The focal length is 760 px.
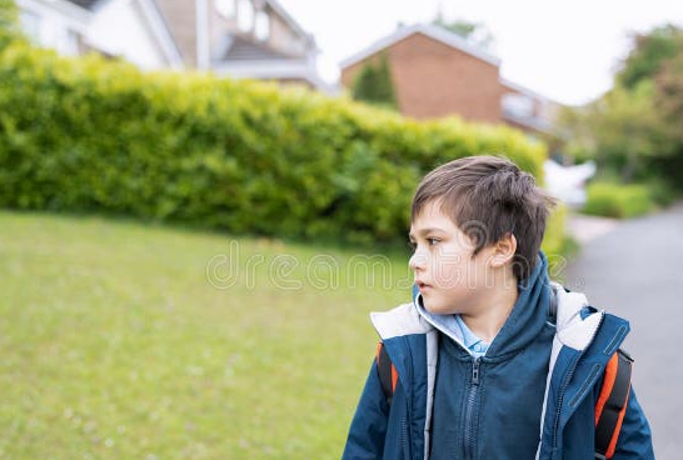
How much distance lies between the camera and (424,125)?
12.0m

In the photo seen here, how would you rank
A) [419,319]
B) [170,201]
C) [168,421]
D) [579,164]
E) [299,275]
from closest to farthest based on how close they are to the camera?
[419,319], [168,421], [299,275], [170,201], [579,164]

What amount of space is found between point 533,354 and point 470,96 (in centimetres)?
2894

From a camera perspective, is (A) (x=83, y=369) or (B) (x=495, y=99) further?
(B) (x=495, y=99)

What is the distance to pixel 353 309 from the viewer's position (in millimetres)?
8621

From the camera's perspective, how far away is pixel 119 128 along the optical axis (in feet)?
37.9

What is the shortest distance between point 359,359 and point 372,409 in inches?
189

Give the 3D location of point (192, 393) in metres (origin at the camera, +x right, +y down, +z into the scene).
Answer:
(-1.05, 1.15, 5.42)

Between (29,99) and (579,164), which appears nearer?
(29,99)

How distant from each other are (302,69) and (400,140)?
45.8ft

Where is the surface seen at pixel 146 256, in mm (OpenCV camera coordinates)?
(-2249, 316, 9028)

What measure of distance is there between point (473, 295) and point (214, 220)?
33.3ft

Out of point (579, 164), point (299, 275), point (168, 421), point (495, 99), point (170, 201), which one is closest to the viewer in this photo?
point (168, 421)

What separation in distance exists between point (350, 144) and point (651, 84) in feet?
92.3

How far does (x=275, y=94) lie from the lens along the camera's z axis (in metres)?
11.8

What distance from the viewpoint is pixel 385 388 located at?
2.03 meters

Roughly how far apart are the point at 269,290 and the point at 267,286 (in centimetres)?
18

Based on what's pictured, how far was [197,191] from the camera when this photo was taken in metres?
11.6

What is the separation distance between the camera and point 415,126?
11.9 m

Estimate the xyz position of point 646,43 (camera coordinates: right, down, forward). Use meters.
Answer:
(17.69, -10.88, 43.53)

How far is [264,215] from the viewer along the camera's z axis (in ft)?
38.9

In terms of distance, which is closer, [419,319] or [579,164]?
[419,319]

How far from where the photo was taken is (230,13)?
94.1ft
